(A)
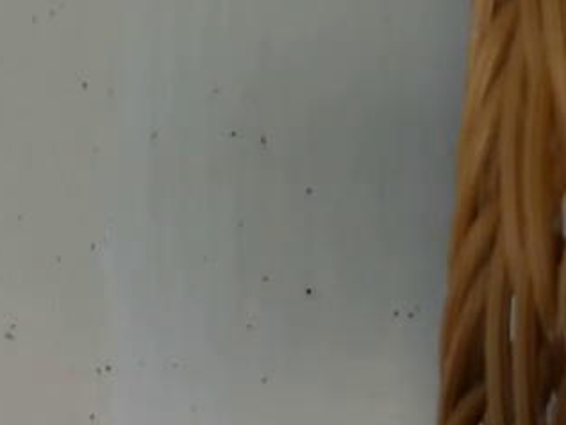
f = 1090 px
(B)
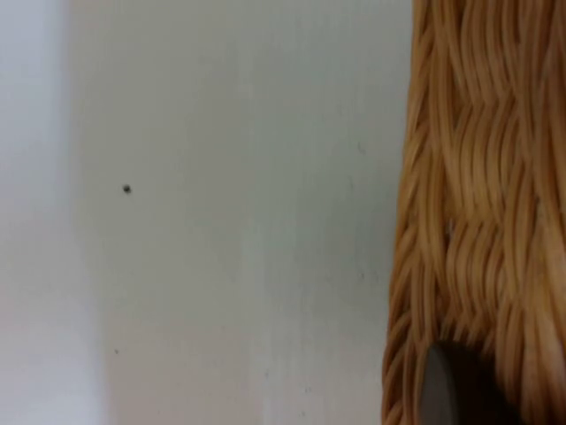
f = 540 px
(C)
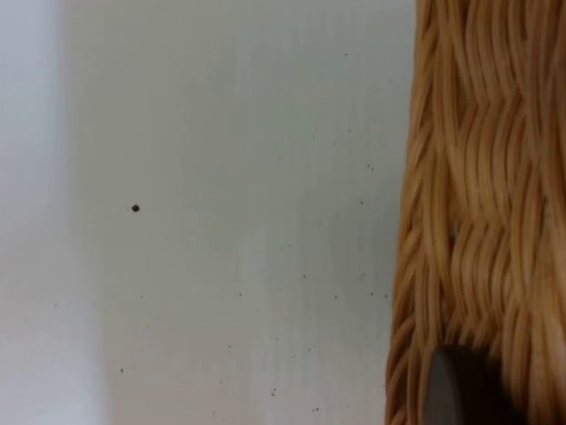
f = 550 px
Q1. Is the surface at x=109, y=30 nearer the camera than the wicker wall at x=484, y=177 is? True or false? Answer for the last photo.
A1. false

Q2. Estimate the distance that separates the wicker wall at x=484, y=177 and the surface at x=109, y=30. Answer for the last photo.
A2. Approximately 12.5 cm.

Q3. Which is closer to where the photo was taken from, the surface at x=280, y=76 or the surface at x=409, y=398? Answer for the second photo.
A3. The surface at x=409, y=398 is nearer the lens.

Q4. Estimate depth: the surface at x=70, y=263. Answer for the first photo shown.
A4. Estimated at 18.5 cm.

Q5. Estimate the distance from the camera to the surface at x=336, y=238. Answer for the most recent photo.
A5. 21.2 cm.

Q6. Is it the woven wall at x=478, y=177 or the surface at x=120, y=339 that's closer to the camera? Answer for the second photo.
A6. It's the woven wall at x=478, y=177.

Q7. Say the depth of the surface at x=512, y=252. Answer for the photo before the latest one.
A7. It's roughly 10.8 cm from the lens.

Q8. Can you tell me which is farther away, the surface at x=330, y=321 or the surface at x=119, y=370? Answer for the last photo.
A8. The surface at x=330, y=321 sits farther back.

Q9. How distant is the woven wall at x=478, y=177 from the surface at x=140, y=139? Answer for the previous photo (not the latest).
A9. About 10.8 cm, straight-line.

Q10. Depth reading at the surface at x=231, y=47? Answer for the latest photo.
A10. Somewhere near 19.7 cm.

